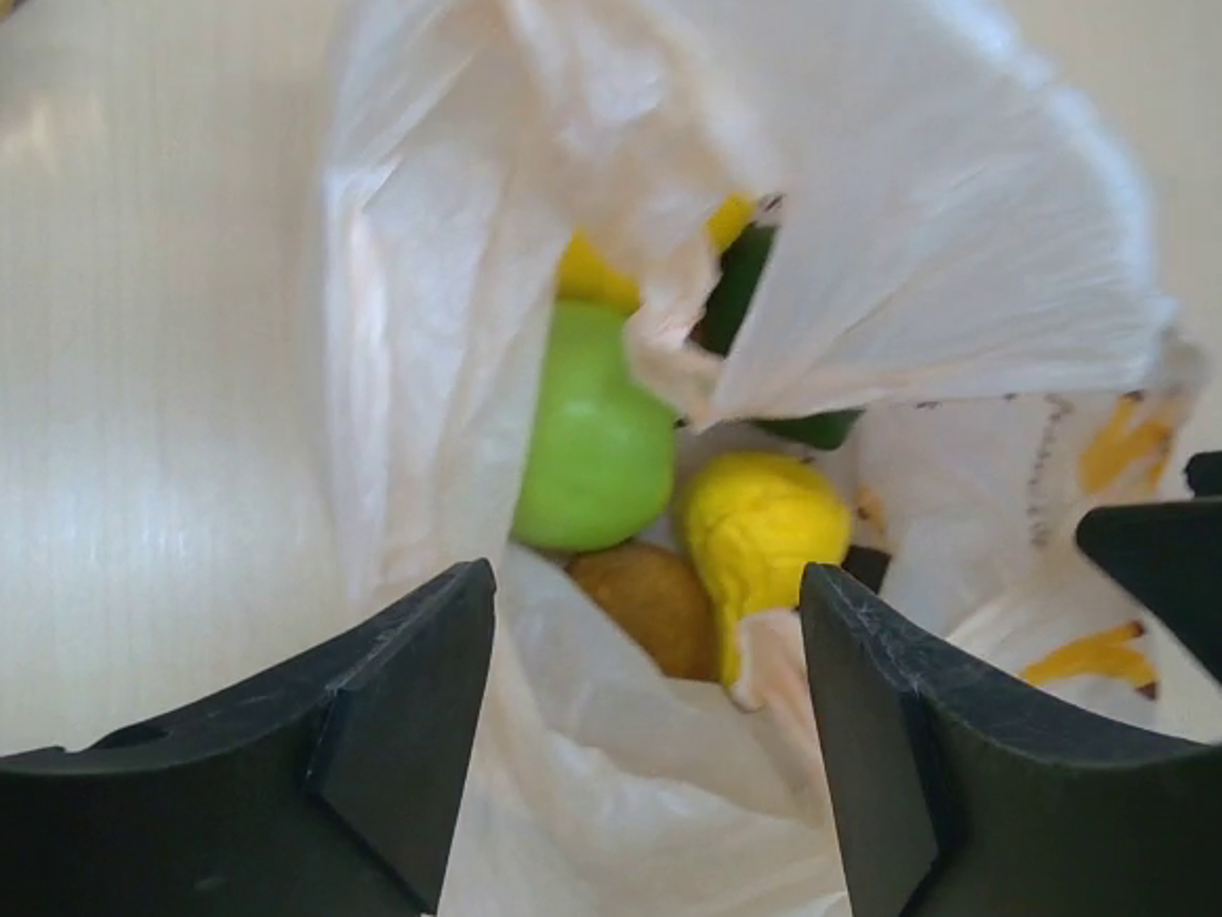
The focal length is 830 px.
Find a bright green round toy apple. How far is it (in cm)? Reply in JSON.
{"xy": [604, 440], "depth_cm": 25.2}
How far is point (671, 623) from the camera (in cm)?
27.8
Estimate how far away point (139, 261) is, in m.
0.27
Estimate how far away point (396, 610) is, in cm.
11.8
